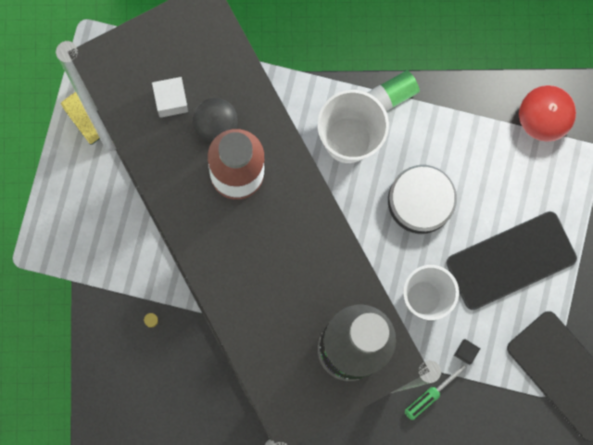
**Question:** Check whether the distance from the camera to the bottle at (236, 163) exceeds 200cm. True or false?
**Answer:** false

**Question:** What distance is there between the screwdriver at (428, 398) and the cup at (352, 125)?
**Answer:** 36cm

**Question:** how about the screwdriver at (428, 398), is it farther than 270cm from the camera
True or false?
**Answer:** false

**Question:** I'm wondering how far the bottle at (236, 163) is from the phone at (511, 260).
**Answer:** 64cm

